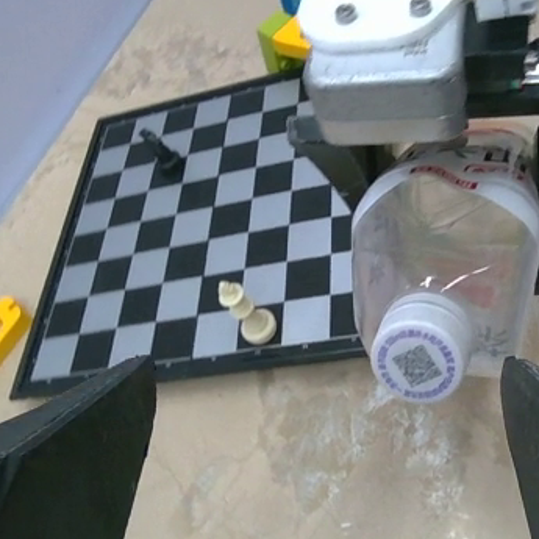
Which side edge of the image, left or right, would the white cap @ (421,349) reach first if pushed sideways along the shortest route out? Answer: Right
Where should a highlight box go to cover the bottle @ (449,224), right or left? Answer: Right
